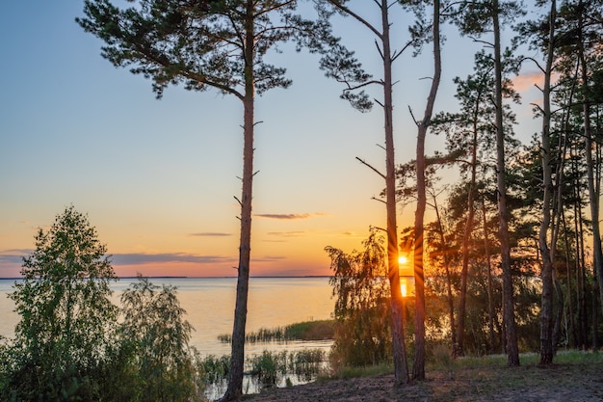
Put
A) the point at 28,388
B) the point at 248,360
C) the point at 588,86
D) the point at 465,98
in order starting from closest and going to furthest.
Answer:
the point at 28,388 < the point at 588,86 < the point at 465,98 < the point at 248,360

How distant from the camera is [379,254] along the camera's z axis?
23.8 m

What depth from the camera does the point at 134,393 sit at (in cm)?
1159

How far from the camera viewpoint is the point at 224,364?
87.8ft

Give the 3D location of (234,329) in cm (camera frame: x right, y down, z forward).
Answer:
(-204, 390, 1517)

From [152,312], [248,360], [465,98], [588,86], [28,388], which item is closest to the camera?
[28,388]

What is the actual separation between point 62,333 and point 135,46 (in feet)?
27.5

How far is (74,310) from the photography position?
11344mm

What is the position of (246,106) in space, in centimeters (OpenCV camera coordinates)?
(-175, -298, 1572)

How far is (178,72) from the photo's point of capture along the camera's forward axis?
14.6 metres

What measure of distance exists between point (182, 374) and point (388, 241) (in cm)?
652

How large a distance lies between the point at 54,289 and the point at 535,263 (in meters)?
30.3

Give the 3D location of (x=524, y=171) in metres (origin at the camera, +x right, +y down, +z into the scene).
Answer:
(9.67, -1.30, 21.62)

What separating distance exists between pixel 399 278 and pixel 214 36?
9194 mm

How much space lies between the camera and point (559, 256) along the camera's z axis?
33.3 meters

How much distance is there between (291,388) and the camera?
15758mm

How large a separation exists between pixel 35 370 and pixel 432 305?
1136 inches

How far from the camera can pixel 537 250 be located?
3186 centimetres

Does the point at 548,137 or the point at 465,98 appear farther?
the point at 465,98

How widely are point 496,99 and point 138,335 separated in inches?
523

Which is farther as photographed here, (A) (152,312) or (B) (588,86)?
(B) (588,86)

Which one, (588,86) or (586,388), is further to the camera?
(588,86)

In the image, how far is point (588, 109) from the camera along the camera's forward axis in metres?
18.8
